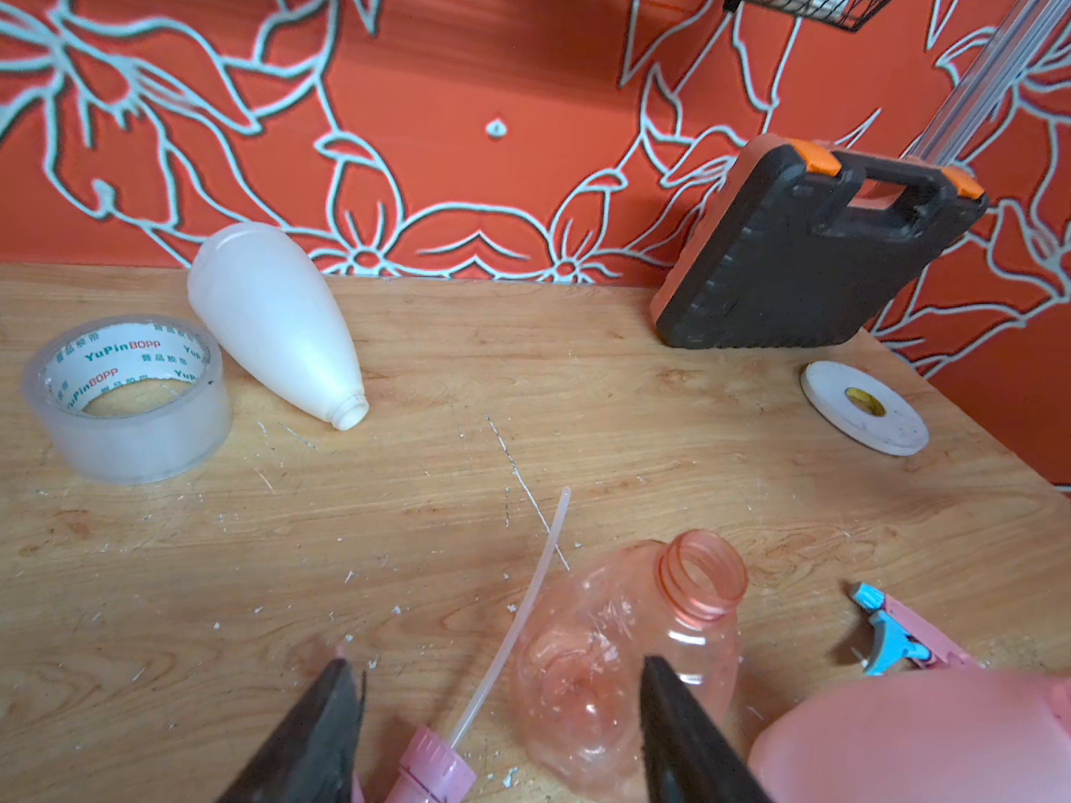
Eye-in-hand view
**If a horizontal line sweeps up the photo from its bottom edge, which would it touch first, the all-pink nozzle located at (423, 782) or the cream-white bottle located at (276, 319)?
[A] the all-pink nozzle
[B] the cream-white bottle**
A

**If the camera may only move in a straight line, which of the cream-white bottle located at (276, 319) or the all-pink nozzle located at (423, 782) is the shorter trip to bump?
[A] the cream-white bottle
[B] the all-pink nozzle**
B

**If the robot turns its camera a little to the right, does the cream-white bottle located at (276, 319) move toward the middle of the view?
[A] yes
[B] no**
B

